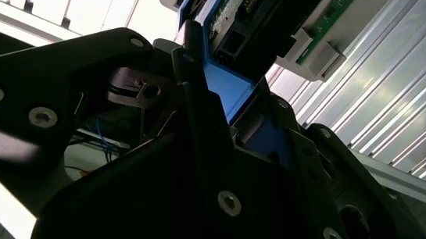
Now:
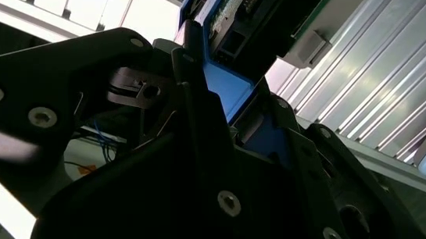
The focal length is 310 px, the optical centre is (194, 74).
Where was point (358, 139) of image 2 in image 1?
[371, 154]
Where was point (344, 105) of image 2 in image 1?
[357, 118]
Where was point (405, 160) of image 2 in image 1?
[420, 176]
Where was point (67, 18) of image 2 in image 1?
[66, 27]
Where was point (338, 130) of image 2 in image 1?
[350, 144]
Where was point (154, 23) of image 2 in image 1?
[157, 31]
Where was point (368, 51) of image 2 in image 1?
[385, 62]
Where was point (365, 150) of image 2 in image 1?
[378, 165]
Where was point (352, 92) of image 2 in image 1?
[366, 105]
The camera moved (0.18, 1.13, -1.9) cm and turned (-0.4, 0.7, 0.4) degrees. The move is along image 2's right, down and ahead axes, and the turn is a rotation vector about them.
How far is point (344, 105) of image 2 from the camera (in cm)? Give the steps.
Same point in image 1: (357, 118)
Lens distortion: small
Without the rotation = (357, 118) rotated by (0.4, -0.7, -0.4) degrees = (352, 114)
Shift in y = 114 - 105 = 9 px, too small to triangulate
Depth by eye ≈ 42.3 cm
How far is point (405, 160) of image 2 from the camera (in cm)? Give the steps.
Same point in image 1: (420, 176)
Lens distortion: small
Without the rotation = (420, 176) rotated by (0.4, -0.7, -0.4) degrees = (414, 171)
Shift in y = 171 - 160 = 11 px
Pixels from centre = 171 - 74 = 97 px
Depth = (focal length · move down - pixels from centre · move ahead) / shift = (310 · 1.13 - 97 · (-1.9)) / 11 = (350.3 - (-184.3)) / 11 = 534.6 / 11 = 48.6 cm
